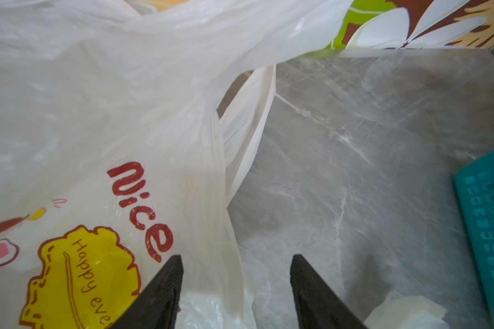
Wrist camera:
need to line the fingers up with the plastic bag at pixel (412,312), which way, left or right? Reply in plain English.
That's right.
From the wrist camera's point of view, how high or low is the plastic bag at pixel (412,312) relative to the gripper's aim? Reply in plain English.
Roughly 5.5 centimeters down.
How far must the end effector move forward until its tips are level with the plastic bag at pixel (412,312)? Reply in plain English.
Looks like 0.7 centimeters.
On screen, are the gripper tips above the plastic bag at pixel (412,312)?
Yes.
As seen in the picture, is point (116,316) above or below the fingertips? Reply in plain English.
In the picture, point (116,316) is below the fingertips.
